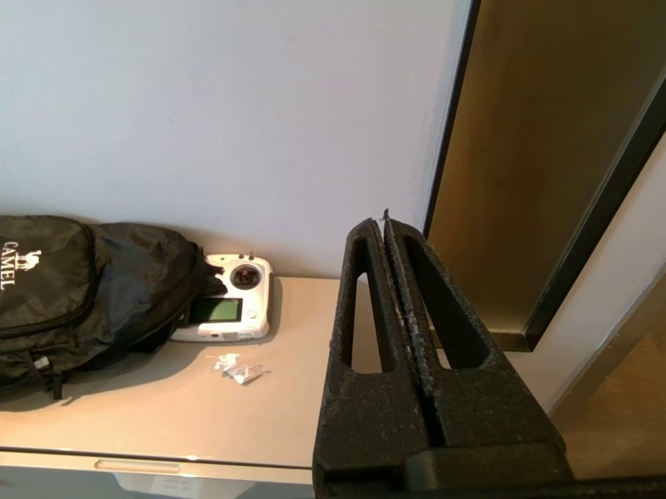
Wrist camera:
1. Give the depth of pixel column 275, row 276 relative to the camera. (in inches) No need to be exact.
36 in
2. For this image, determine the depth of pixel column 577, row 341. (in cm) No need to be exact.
110 cm
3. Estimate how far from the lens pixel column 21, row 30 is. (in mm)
566 mm
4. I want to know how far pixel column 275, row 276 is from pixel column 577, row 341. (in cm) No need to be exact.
75 cm
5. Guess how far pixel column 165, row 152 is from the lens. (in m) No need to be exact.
0.70 m
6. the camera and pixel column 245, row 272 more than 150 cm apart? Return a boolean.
False
